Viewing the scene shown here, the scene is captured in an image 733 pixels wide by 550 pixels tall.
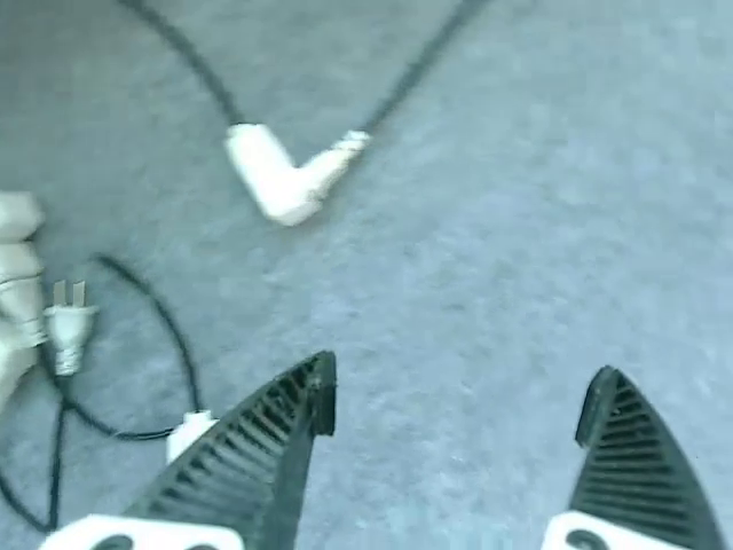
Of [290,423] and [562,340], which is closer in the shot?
[290,423]

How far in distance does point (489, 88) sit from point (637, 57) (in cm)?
7.0

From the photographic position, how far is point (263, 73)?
275 millimetres

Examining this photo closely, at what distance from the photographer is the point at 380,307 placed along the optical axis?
0.274 m

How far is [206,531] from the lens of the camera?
0.250 ft

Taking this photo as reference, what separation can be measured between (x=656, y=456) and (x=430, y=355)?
0.600 feet

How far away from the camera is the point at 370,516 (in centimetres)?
28.5

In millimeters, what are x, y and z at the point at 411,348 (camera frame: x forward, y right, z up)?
(273, 18, -39)

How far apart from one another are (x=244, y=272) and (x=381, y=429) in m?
0.114

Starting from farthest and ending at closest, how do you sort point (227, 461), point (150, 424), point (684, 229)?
point (150, 424) > point (684, 229) > point (227, 461)

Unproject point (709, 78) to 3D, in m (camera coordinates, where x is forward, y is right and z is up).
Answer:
(0.242, 0.155, 0.093)

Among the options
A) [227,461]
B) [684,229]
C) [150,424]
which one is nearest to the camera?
[227,461]

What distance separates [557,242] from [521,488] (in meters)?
0.129

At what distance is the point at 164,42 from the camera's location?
283mm

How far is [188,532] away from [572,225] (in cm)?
22.8

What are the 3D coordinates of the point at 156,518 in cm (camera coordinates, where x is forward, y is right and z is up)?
(7.8, -3.4, -3.7)

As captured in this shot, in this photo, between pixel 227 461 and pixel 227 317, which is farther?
pixel 227 317

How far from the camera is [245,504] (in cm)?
8.3

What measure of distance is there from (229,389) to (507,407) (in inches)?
6.00

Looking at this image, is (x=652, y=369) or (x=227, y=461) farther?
(x=652, y=369)

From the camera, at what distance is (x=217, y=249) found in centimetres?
28.6

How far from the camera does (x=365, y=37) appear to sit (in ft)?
0.871

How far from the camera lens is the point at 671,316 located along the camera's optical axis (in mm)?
253
